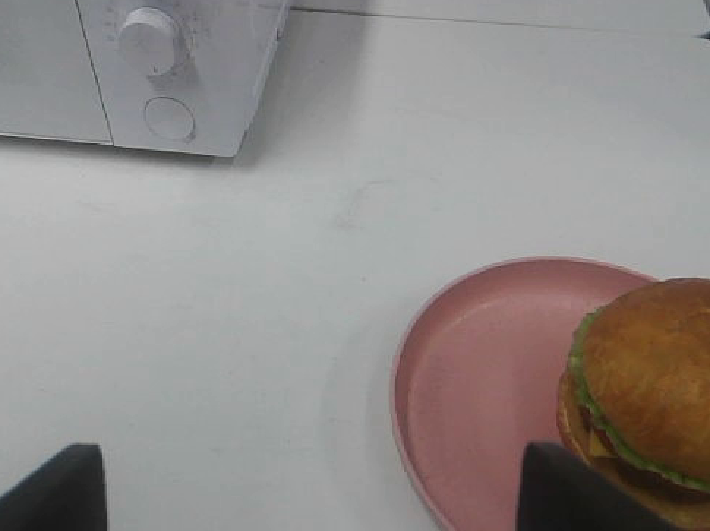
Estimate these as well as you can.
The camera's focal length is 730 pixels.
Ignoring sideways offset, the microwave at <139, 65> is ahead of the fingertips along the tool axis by 0.383m.
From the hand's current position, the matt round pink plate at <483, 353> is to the right.
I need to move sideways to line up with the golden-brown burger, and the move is 0.153m to the right.
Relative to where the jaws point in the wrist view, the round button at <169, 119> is 0.011m up.
